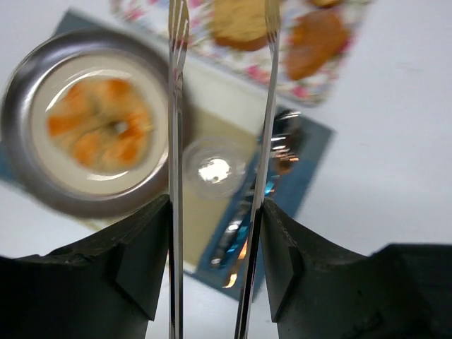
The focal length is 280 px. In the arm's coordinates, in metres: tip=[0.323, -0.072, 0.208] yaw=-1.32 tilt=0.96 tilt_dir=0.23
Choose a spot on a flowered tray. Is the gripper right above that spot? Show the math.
Flowered tray: pixel (304, 88)
Going straight down, the gripper lands at: (216, 197)
Gap right in the picture ≈ 0.107 m
Gap up in the picture ≈ 0.137 m
Picture right, in the arm's axes = (cos(yaw), sin(yaw)) = (cos(-1.32), sin(-1.32)) = (0.248, -0.969)
Picture up, in the arm's axes = (-sin(yaw), cos(yaw)) = (0.969, 0.248)
Move = gap right · picture right + gap up · picture up = 0.107 · (0.248, -0.969) + 0.137 · (0.969, 0.248) = (0.159, -0.070) m
Target = tip + move = (0.323, -0.072) + (0.159, -0.070) = (0.482, -0.142) m
Distance to move = √(0.159² + (-0.070)²) = 0.174 m
Lined up (within 0.02 m)? 0.174 ≥ 0.02, so no
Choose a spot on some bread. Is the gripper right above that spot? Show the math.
Bread: pixel (99, 134)
Going straight down, the gripper lands at: (216, 197)
Gap right in the picture ≈ -0.128 m
Gap up in the picture ≈ 0.066 m
Picture right, in the arm's axes = (cos(yaw), sin(yaw)) = (cos(-1.32), sin(-1.32)) = (0.248, -0.969)
Picture up, in the arm's axes = (-sin(yaw), cos(yaw)) = (0.969, 0.248)
Move = gap right · picture right + gap up · picture up = -0.128 · (0.248, -0.969) + 0.066 · (0.969, 0.248) = (0.032, 0.140) m
Target = tip + move = (0.323, -0.072) + (0.032, 0.140) = (0.355, 0.068) m
Distance to move = √(0.032² + 0.140²) = 0.144 m
Lined up (within 0.02 m)? 0.144 ≥ 0.02, so no
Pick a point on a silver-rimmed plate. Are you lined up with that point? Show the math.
Silver-rimmed plate: pixel (29, 78)
Going straight down, the gripper lands at: (216, 197)
Gap right in the picture ≈ -0.219 m
Gap up in the picture ≈ 0.135 m
Picture right, in the arm's axes = (cos(yaw), sin(yaw)) = (cos(-1.32), sin(-1.32)) = (0.248, -0.969)
Picture up, in the arm's axes = (-sin(yaw), cos(yaw)) = (0.969, 0.248)
Move = gap right · picture right + gap up · picture up = -0.219 · (0.248, -0.969) + 0.135 · (0.969, 0.248) = (0.077, 0.246) m
Target = tip + move = (0.323, -0.072) + (0.077, 0.246) = (0.400, 0.174) m
Distance to move = √(0.077² + 0.246²) = 0.258 m
Lined up (within 0.02 m)? 0.258 ≥ 0.02, so no
